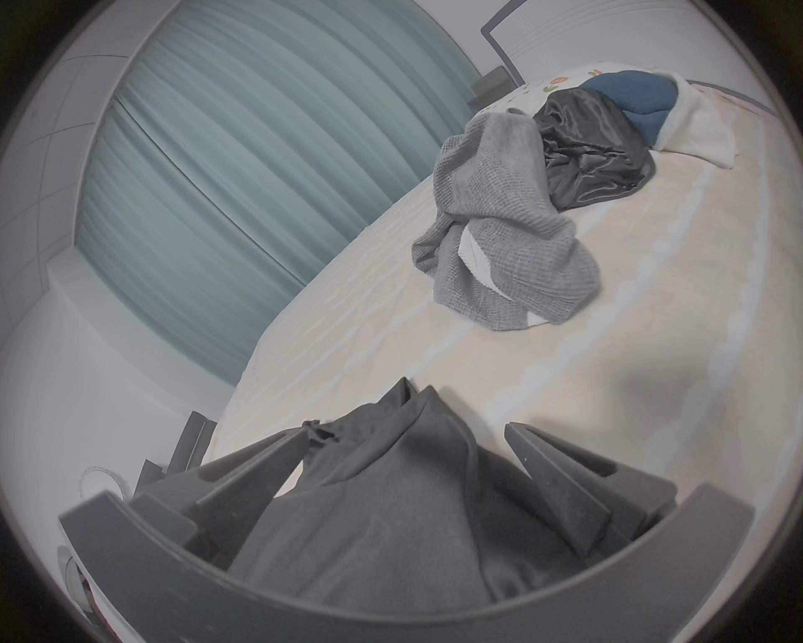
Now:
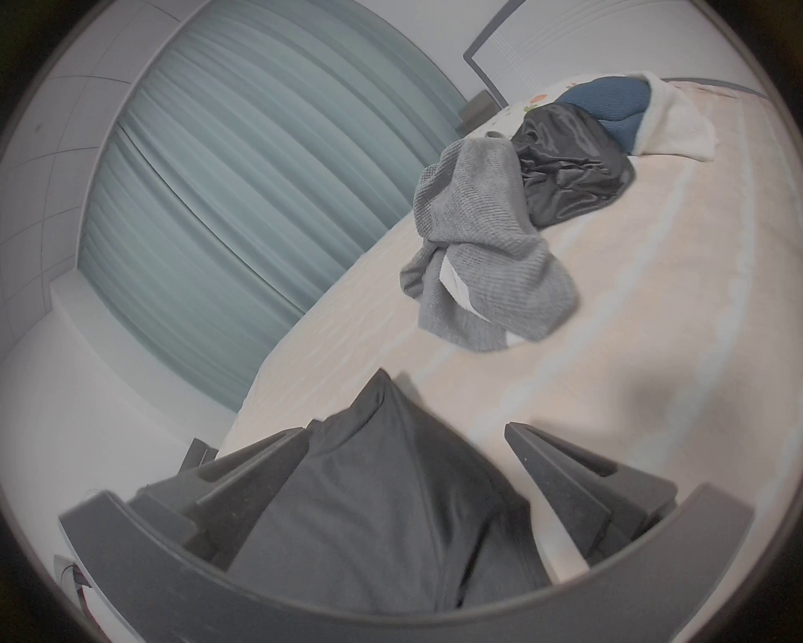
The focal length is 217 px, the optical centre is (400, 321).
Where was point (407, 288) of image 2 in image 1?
[419, 261]
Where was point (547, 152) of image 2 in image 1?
[571, 135]
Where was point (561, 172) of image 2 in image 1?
[584, 157]
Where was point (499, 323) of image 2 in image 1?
[521, 302]
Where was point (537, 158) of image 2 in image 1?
[561, 139]
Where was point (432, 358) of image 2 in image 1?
[447, 334]
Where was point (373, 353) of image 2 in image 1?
[381, 327]
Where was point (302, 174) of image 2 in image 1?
[306, 142]
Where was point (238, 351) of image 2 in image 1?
[237, 323]
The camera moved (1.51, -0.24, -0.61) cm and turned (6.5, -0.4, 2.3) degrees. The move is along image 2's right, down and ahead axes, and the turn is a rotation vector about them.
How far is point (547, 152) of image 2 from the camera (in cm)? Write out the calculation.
In image 1: (571, 135)
Lens distortion: too large to triangulate
Depth ≈ 16.9 cm
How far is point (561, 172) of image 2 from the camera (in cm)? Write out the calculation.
In image 1: (584, 157)
Lens distortion: too large to triangulate
Depth ≈ 16.4 cm
